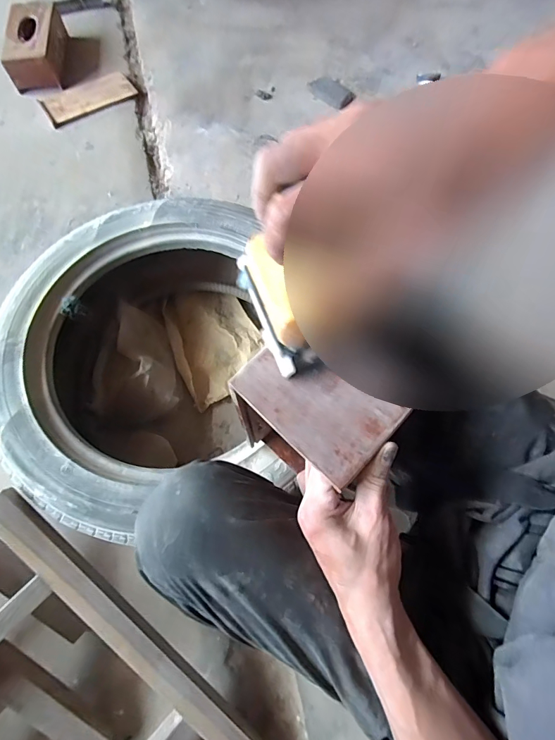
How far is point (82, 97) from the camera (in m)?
1.12
